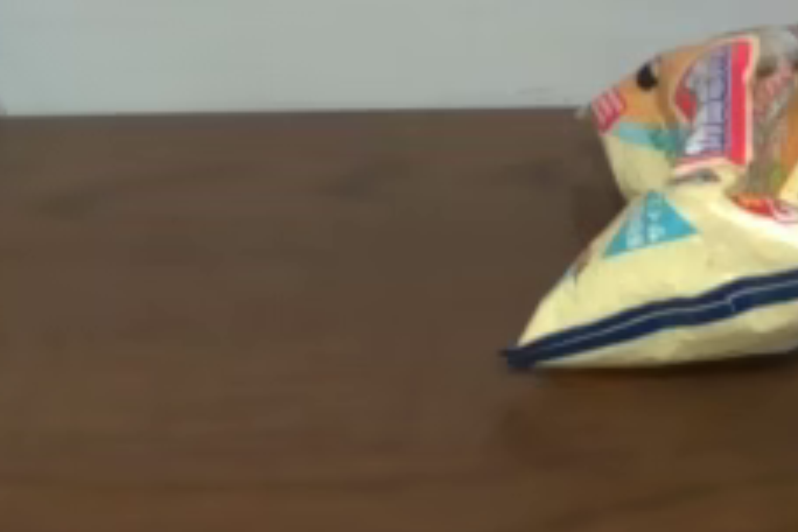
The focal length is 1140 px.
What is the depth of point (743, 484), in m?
0.355
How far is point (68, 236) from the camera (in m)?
0.506
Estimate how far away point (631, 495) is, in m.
0.353
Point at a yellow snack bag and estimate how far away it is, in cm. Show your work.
Location: (715, 274)
Endpoints: (704, 176), (722, 353)
Size in pixels = √((722 - 704)² + (353 - 176)²) = 178 px
Real size ≈ 6.0 cm
Depth = focal length × real size / size in pixels = 1140 × 6.0 / 178 = 38.4 cm
